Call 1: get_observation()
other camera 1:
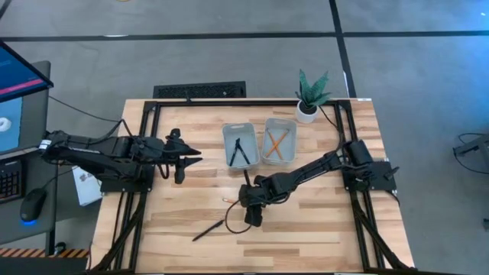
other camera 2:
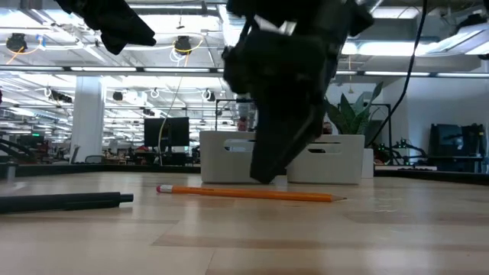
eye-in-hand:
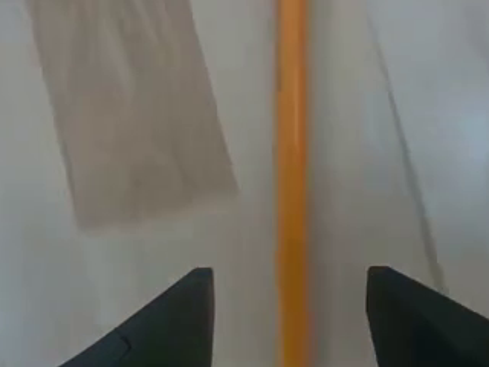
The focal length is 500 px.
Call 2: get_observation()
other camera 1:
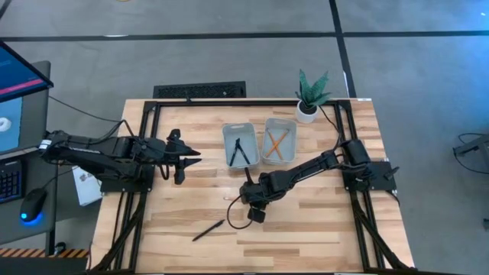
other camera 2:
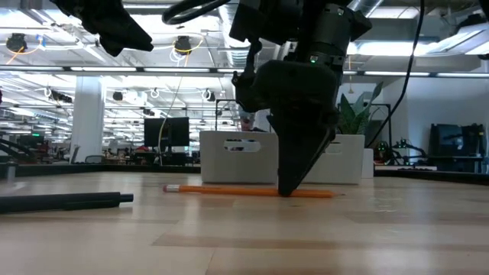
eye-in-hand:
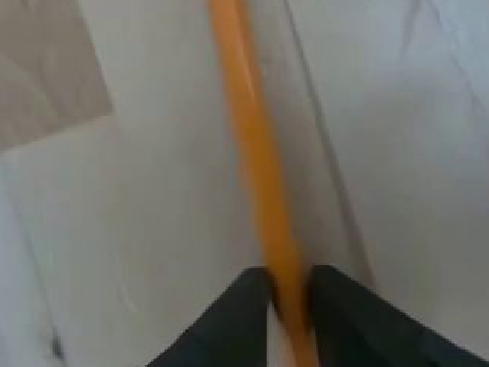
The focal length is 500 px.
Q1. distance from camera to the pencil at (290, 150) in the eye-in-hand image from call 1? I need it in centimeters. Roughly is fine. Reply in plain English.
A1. I'd estimate 12 centimeters.

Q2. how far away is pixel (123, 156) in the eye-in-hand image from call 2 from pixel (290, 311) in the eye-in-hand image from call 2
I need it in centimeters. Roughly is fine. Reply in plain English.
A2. Straight line: 4 centimeters.

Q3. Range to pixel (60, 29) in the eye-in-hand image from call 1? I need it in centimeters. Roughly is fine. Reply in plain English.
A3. That's 14 centimeters.

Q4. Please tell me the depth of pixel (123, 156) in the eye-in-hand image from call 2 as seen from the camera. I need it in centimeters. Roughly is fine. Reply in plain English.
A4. It's roughly 9 centimeters from the lens.

